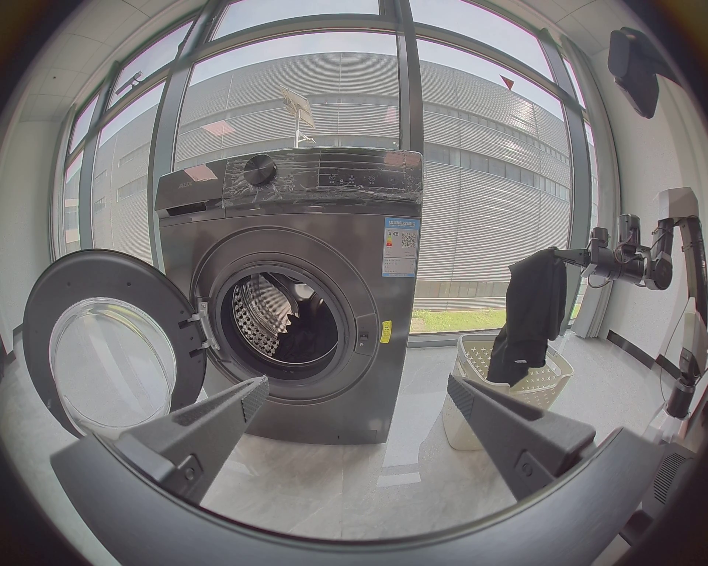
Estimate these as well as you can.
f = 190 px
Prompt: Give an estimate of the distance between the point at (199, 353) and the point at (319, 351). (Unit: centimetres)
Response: roughly 31.8 cm

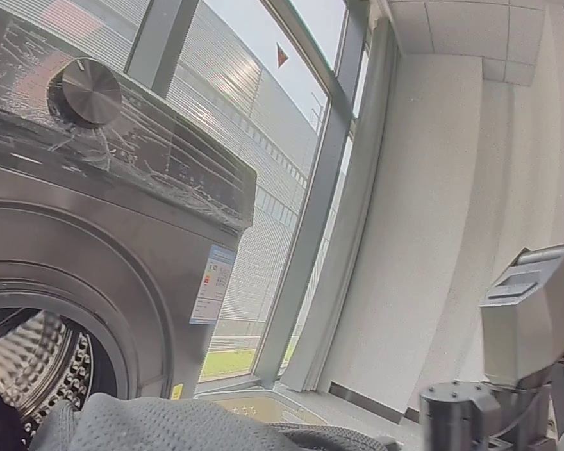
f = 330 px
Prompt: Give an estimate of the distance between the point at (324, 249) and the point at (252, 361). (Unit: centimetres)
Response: roughly 87.7 cm

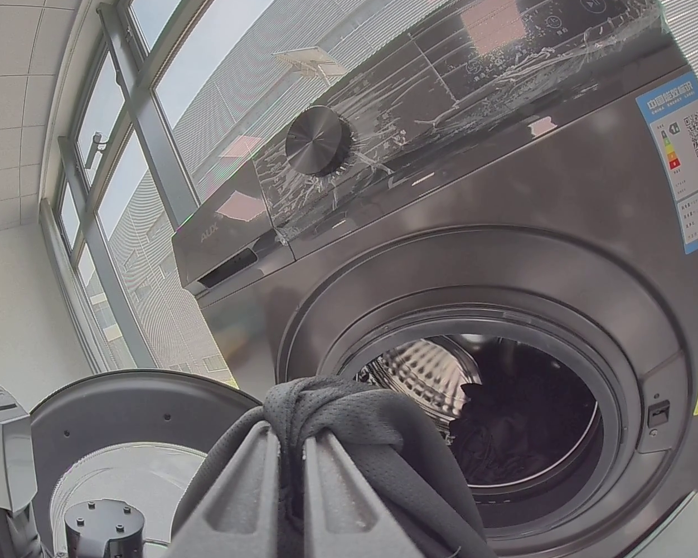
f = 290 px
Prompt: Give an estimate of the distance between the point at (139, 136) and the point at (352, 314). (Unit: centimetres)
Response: roughly 155.5 cm

